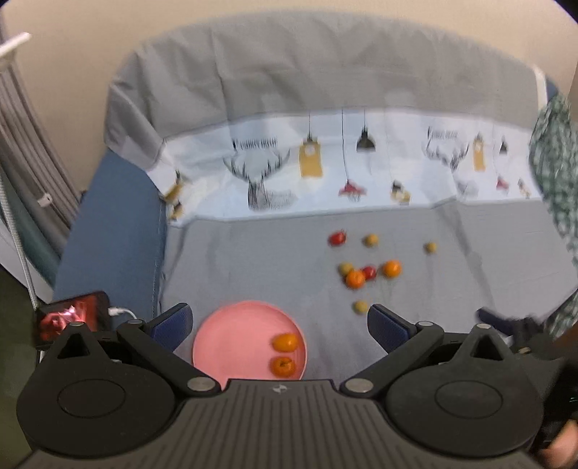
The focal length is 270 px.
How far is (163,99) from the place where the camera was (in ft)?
1.771

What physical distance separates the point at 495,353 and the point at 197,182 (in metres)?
0.737

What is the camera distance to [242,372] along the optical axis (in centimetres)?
42.4

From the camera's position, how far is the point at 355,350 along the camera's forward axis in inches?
17.75

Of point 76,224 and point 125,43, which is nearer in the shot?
point 76,224

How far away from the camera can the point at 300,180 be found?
70.9 cm

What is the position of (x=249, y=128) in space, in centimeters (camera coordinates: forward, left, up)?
(64.7, 8.7, 29.3)

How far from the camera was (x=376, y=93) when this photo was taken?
63.8cm

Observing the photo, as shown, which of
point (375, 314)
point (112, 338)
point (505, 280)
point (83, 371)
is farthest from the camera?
point (505, 280)

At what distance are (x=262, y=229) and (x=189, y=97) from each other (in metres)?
0.376

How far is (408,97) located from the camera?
0.653 meters

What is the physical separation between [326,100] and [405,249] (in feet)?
1.399

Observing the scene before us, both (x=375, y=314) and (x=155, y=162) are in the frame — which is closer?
(x=375, y=314)

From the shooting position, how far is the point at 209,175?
71.0 cm

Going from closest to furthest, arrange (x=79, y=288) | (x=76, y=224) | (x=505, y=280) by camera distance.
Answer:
1. (x=79, y=288)
2. (x=76, y=224)
3. (x=505, y=280)

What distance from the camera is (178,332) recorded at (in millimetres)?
117

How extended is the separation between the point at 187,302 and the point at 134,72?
55.7cm

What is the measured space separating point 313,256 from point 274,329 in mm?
186

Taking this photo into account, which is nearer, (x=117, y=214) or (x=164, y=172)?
(x=117, y=214)

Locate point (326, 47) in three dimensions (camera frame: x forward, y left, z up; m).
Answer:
(0.544, -0.110, 0.493)

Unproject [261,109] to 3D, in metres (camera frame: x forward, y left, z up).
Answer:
(0.622, 0.053, 0.336)

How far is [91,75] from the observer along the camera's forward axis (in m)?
0.554

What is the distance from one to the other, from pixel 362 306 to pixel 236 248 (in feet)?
0.973
